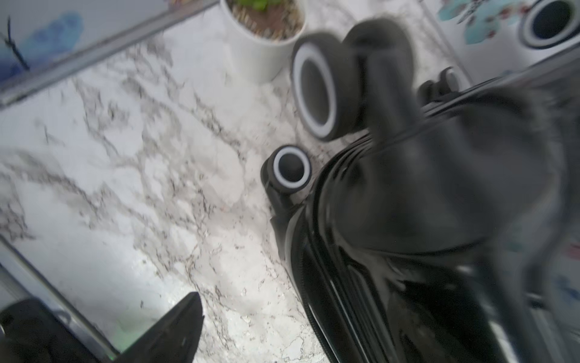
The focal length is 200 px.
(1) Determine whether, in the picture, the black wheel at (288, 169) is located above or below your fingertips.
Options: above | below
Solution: above
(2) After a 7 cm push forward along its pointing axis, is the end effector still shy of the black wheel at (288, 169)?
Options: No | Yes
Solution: Yes
